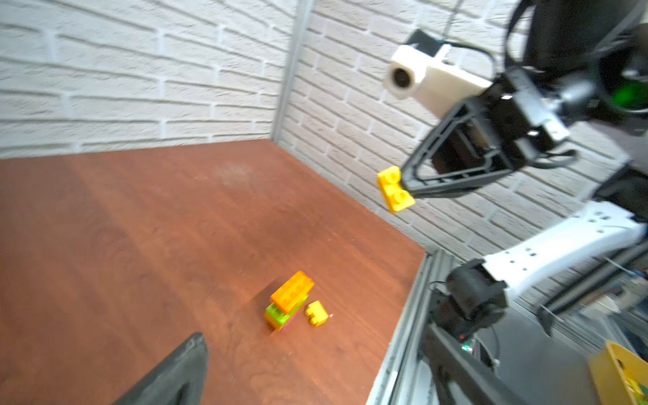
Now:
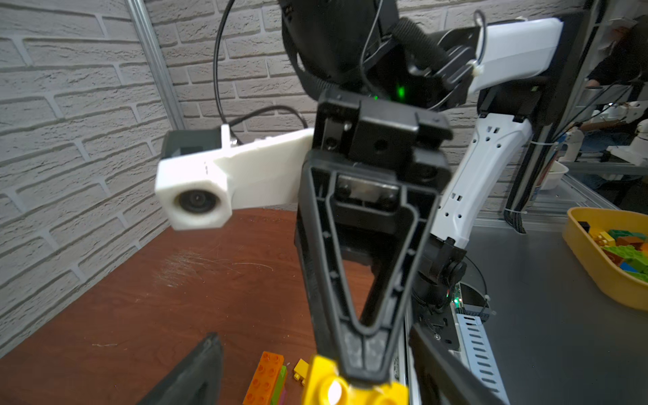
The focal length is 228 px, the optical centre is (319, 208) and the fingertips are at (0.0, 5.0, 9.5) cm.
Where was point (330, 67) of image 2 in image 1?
[544, 50]
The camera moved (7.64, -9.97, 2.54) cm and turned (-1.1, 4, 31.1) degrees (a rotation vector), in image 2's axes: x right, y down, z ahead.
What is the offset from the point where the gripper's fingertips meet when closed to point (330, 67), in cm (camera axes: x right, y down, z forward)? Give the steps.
Match in image 1: (544, 50)
Lens distortion: small
With the camera's turn undone = (544, 50) rotated by (1.1, -4, -31.1) degrees = (410, -36)
Parallax in y = -36 - 67 = -103 px
Pixels from centre = -36 - 208 = -244 px
Depth = (focal length · move down - pixels from centre · move ahead) / parallax = (228 · (-9.97) - (-244) · 2.54) / (-103) = (-2273.16 - (-619.76)) / (-103) = -1653.4 / (-103) = 16.1 cm
Right of the camera ≈ 0.8 cm
Down from the camera ≈ -9.4 cm
Offset = (right, down, depth) - fingertips = (0.8, -9.4, 16.1) - (0.0, 5.0, 9.5) = (0.8, -14.4, 6.6) cm
Between the fingers? no
